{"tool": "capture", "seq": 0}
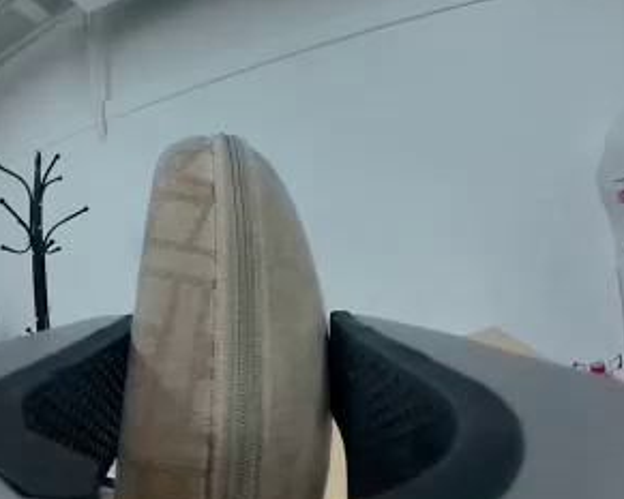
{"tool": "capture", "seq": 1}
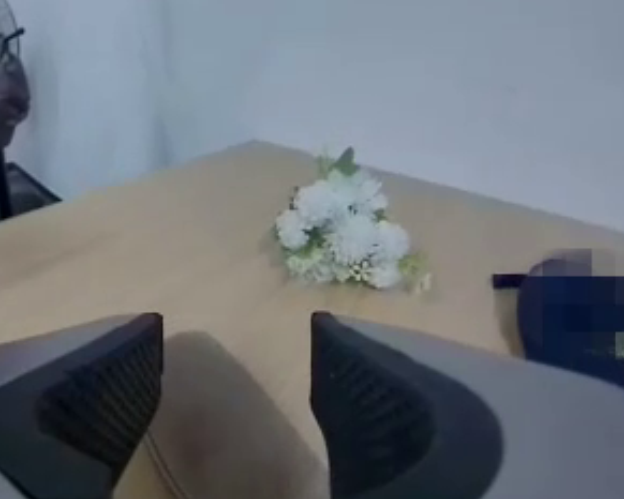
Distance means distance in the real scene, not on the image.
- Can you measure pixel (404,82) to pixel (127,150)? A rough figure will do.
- 1.2 m
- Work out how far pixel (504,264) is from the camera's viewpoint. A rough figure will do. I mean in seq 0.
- 1.4 m
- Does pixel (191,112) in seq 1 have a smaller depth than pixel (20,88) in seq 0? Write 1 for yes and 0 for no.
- 1
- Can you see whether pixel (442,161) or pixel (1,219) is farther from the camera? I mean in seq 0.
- pixel (1,219)
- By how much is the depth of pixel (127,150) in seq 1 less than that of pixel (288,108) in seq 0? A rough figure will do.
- 0.3 m
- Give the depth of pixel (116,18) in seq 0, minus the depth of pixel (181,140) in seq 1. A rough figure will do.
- 0.6 m
